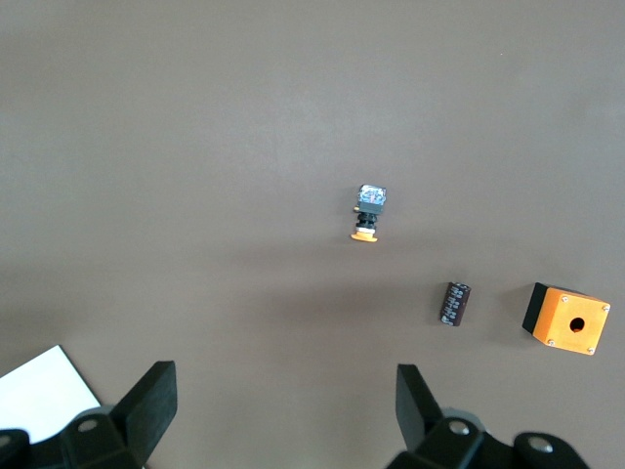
the orange box located at (566, 318) distance from lens:
52.7 cm
the yellow-orange-capped button located at (369, 211) depth:
53.9 cm
point (402, 120) depth value:
54.7 cm
range to point (173, 38):
53.7 cm
depth of point (119, 120):
55.6 cm
point (380, 45) distance to camera:
53.2 cm
camera range to point (536, 255):
57.2 cm
point (193, 135) distance from lens:
55.7 cm
